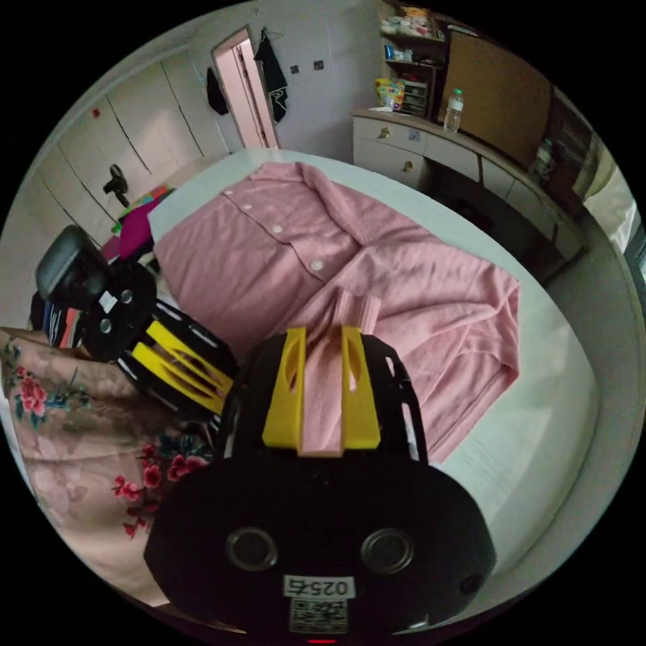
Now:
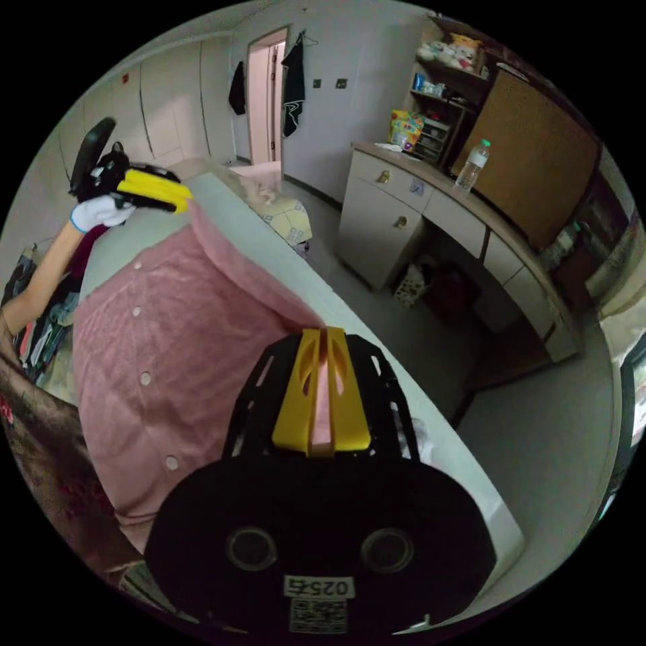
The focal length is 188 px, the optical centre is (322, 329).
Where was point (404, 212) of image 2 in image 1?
[409, 158]
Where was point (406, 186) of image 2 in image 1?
[404, 137]
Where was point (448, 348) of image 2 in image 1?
hidden
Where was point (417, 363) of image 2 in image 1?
hidden
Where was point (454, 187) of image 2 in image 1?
[444, 130]
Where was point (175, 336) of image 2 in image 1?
[292, 207]
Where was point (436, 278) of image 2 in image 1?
hidden
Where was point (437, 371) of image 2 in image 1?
hidden
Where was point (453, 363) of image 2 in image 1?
hidden
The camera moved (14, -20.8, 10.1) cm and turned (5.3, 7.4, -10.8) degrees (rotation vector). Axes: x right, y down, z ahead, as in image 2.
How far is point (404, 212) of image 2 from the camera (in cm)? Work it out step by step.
In image 1: (409, 158)
Lens distortion: too large to triangulate
Depth by eye: about 72.7 cm
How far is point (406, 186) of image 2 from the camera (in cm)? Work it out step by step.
In image 1: (404, 137)
Lens distortion: too large to triangulate
Depth by eye: about 63.3 cm
